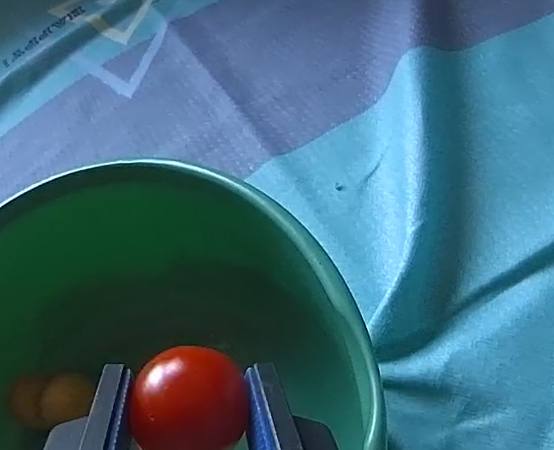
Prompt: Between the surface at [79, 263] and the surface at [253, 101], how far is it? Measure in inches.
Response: 5.4in

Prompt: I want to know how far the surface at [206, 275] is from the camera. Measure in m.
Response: 0.208m

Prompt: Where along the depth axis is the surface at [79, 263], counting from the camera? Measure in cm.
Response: 20.9cm

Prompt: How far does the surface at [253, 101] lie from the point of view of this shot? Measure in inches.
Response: 11.4in

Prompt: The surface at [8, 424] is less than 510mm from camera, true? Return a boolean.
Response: true

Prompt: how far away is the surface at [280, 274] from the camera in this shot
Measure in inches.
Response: 7.0in

